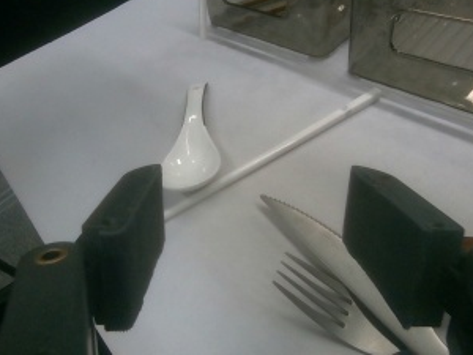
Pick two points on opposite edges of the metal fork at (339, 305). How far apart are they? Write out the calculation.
Real size: about 2.0 cm
Endpoints: (322, 327), (349, 294)
Size in the image = sqrt((349 - 322)^2 + (327 - 294)^2) = 43 px
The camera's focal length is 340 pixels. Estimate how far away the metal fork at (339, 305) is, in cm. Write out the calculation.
Distance from the camera = focal length * real size / size in the image = 340 * 2.0 / 43 = 15.8 cm
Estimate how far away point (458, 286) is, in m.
0.065
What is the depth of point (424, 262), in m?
0.068
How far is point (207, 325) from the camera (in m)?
0.173
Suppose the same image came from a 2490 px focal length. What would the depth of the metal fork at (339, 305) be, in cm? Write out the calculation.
Distance from the camera = focal length * real size / size in the image = 2490 * 2.0 / 43 = 115.8 cm
